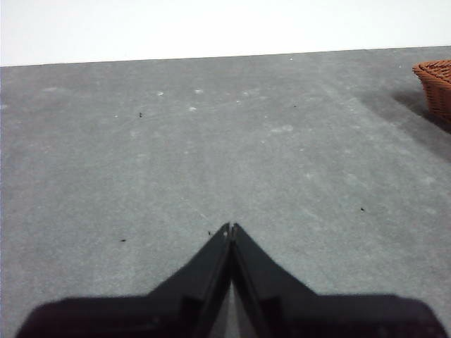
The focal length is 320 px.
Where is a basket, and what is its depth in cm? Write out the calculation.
Position in the image: (434, 73)
Edges: (431, 61), (431, 113)
Span in pixels = 113 - 61 = 52 px
Physical span ≈ 7.5 cm
Distance from the camera = focal length × physical span / span in pixels = 320 × 7.5 / 52 = 46.2 cm
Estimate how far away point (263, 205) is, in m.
0.31
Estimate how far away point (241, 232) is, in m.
0.12
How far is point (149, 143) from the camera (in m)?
0.40
